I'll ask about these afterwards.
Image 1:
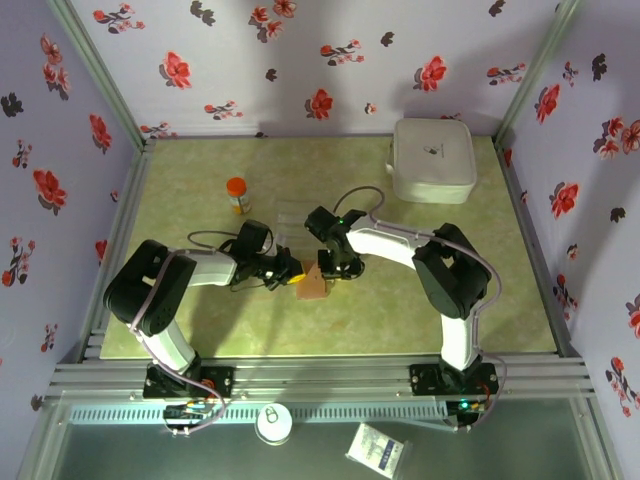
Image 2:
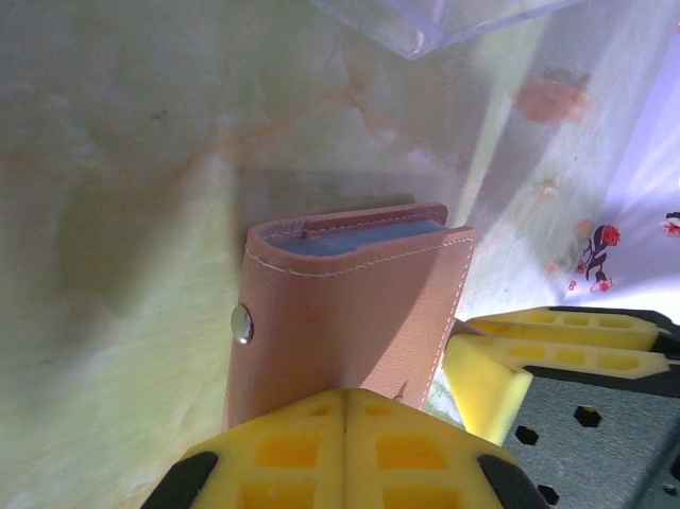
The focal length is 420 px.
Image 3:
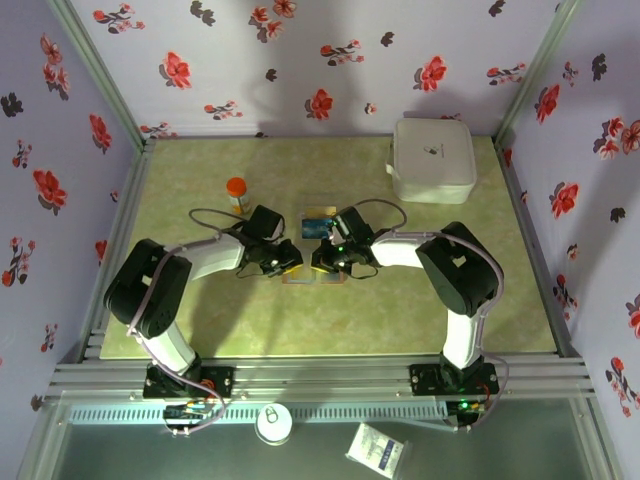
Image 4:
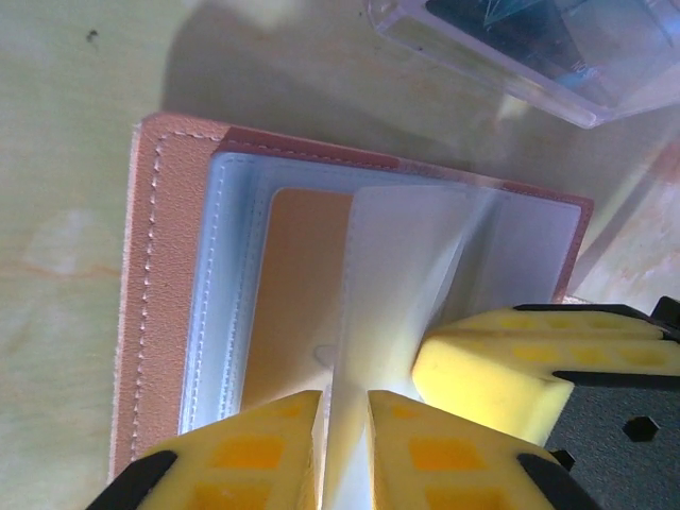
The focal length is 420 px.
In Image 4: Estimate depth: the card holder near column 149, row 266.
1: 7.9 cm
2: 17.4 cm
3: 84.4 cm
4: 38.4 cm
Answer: 1
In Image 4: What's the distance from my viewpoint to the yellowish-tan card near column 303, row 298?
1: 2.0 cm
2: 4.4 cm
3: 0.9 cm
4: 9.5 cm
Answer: 4
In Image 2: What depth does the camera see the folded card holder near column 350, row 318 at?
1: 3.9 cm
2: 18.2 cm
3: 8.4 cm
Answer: 3
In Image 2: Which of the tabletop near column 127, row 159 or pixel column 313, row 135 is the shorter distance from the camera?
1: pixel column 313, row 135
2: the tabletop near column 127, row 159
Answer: 2
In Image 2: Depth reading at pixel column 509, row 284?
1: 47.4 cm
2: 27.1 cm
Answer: 2
